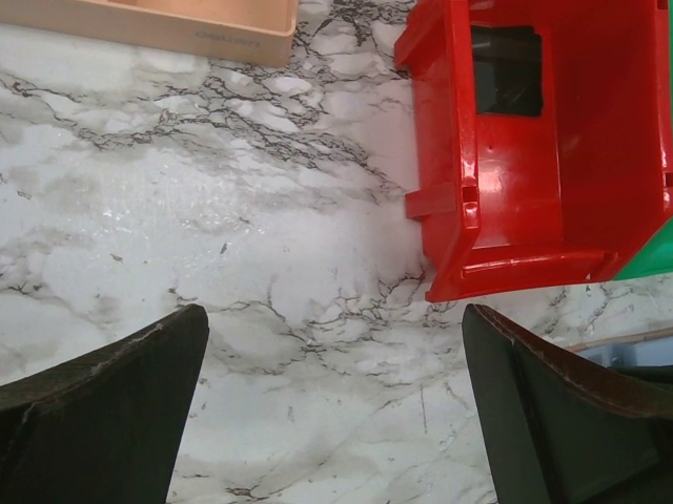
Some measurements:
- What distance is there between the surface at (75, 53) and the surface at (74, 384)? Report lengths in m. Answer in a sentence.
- Measured point to point, the surface at (75, 53) and the surface at (74, 384) are 0.222 m apart.
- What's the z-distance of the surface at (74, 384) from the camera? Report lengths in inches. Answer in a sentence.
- The depth of the surface at (74, 384) is 3.3 in.
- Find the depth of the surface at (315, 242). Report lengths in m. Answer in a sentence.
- Along the camera's viewing axis, the surface at (315, 242) is 0.267 m out.
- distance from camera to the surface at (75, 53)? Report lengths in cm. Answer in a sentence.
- From where the picture was taken, the surface at (75, 53) is about 24.2 cm away.
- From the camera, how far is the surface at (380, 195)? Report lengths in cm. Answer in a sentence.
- Seen from the camera, the surface at (380, 195) lies at a depth of 27.4 cm.
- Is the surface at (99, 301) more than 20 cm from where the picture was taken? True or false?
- true
